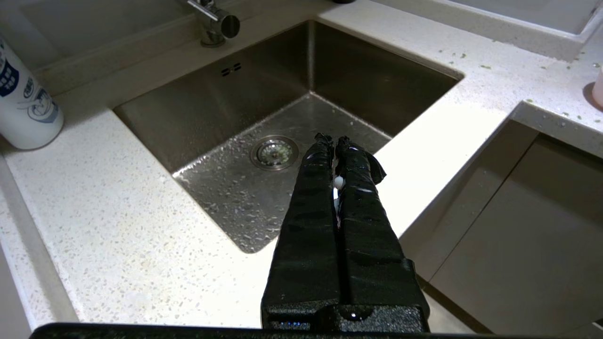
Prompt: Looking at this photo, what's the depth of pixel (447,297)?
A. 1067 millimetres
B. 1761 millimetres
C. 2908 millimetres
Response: A

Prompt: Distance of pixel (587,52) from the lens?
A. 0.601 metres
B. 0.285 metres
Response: A

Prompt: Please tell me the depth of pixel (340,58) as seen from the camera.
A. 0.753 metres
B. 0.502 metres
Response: A

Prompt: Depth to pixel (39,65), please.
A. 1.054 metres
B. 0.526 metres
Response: B

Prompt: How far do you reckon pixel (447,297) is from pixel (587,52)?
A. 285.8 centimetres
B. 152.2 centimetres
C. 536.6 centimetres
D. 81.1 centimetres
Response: D

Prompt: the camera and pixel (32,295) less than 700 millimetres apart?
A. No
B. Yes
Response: B

